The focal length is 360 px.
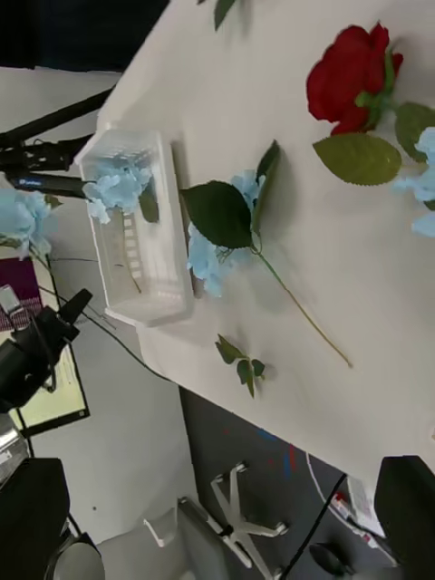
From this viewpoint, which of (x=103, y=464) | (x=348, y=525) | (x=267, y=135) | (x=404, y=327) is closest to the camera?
(x=404, y=327)

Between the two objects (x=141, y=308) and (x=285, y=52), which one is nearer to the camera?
(x=285, y=52)

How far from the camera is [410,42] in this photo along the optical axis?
0.974 ft

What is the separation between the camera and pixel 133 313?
743 millimetres

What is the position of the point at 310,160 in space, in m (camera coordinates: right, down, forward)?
(0.112, -0.150, 0.407)

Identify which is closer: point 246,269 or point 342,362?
point 342,362

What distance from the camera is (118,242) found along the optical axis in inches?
33.39

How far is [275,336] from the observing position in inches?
20.73

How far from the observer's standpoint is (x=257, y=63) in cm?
44.2

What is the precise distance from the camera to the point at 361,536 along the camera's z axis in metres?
1.517

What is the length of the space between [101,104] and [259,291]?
0.945 meters

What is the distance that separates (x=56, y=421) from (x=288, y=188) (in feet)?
6.002

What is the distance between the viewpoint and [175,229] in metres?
0.640

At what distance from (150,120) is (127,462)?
8.688 ft

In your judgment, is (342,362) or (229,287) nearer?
(342,362)

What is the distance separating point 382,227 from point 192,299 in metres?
0.385

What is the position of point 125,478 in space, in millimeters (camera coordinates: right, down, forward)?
(-670, 1441, 2712)

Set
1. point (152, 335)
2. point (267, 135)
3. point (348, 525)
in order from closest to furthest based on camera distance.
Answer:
point (267, 135), point (152, 335), point (348, 525)

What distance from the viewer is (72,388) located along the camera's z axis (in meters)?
1.837

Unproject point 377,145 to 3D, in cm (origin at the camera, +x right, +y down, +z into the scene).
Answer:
(13.8, -12.2, 29.6)

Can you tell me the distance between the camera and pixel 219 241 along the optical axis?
17.32 inches

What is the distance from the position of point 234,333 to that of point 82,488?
8.322 feet

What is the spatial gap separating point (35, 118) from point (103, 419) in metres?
2.003
